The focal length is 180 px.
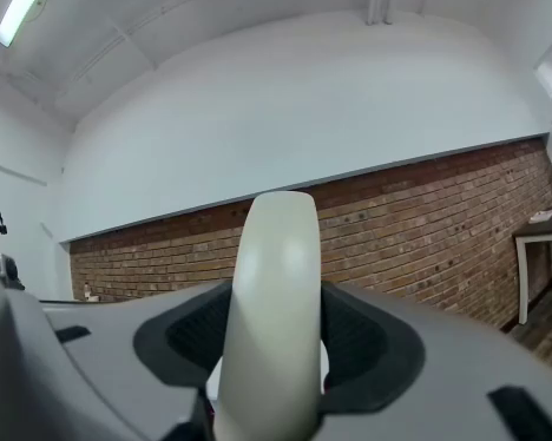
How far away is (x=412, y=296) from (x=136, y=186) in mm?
1973

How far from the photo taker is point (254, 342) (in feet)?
0.307

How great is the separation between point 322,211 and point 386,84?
97.6 cm

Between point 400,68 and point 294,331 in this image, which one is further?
point 400,68

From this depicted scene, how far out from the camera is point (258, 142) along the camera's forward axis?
974mm

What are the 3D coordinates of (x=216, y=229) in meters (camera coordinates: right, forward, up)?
(-0.379, 1.112, -0.061)

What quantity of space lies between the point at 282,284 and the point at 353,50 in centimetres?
167.9

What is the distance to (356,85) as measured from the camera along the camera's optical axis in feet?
2.961

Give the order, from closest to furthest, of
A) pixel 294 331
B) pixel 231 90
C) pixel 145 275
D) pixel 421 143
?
pixel 294 331 < pixel 421 143 < pixel 231 90 < pixel 145 275

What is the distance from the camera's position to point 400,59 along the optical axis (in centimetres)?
85.8

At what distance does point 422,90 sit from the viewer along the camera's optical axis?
0.811 m

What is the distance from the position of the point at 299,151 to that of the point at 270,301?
0.934 metres

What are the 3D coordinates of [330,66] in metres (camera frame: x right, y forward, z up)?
(0.395, 0.952, 1.076)

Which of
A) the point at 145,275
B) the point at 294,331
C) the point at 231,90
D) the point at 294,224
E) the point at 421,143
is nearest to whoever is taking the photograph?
the point at 294,331

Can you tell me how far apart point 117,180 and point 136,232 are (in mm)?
477

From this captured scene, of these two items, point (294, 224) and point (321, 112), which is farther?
point (321, 112)

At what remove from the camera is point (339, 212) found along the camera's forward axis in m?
0.989

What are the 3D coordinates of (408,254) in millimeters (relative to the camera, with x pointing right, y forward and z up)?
(756, 891, -213)

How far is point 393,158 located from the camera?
2.703 ft

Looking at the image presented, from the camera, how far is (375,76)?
0.884 m

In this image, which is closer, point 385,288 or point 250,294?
point 250,294

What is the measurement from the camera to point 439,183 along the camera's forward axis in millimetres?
883

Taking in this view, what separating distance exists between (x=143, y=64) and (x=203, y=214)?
1955 mm
